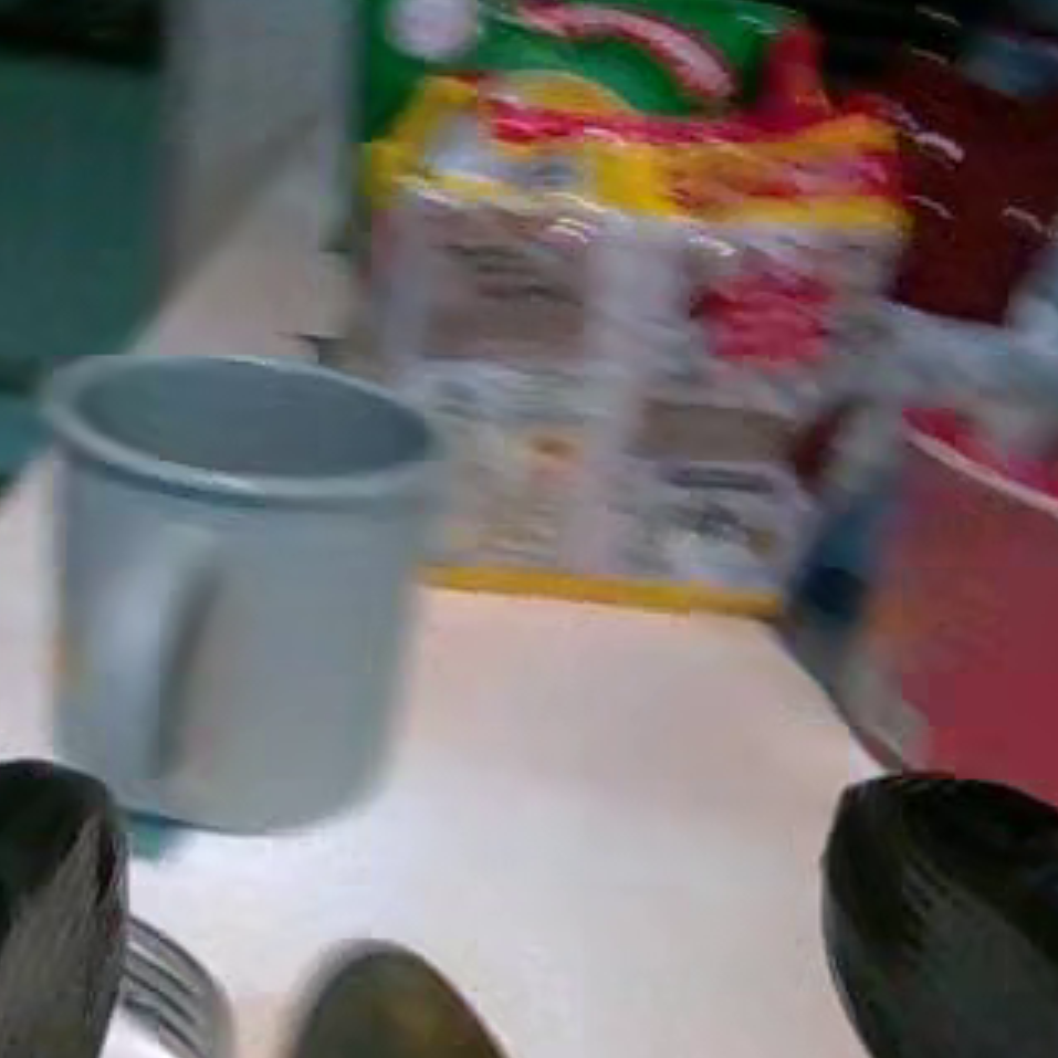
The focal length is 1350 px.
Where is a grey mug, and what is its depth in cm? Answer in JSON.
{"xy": [223, 578], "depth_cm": 24.3}
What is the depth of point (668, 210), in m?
0.35
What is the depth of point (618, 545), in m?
0.39
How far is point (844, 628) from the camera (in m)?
0.40
